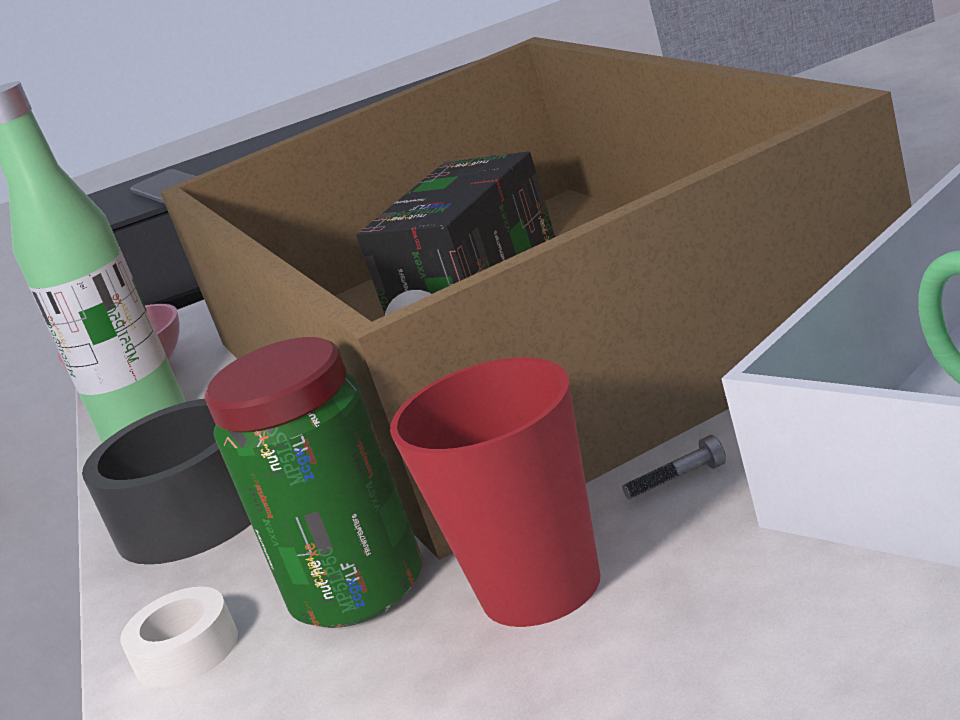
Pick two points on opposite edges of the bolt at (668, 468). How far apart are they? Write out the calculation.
True size: about 5.1 cm
Endpoints: (622, 487), (722, 447)
Size in the image = sqrt((722 - 622)^2 + (487 - 447)^2) = 108 px
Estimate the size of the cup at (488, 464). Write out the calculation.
True size: about 11.4 cm
Endpoints: (473, 365), (515, 626)
Size in the image = sqrt((515 - 473)^2 + (626 - 365)^2) = 264 px
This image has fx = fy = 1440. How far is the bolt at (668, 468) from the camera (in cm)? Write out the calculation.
Depth = focal length * true size / size in the image = 1440 * 5.1 / 108 = 68.0 cm
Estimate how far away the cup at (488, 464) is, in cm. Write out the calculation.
Depth = focal length * true size / size in the image = 1440 * 11.4 / 264 = 62.2 cm
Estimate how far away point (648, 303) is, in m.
0.692
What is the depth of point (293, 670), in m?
0.635
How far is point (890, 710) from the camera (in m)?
0.503
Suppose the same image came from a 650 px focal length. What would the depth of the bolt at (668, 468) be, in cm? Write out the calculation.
Depth = focal length * true size / size in the image = 650 * 5.1 / 108 = 30.7 cm
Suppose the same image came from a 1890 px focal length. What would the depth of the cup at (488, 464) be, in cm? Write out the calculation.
Depth = focal length * true size / size in the image = 1890 * 11.4 / 264 = 81.6 cm
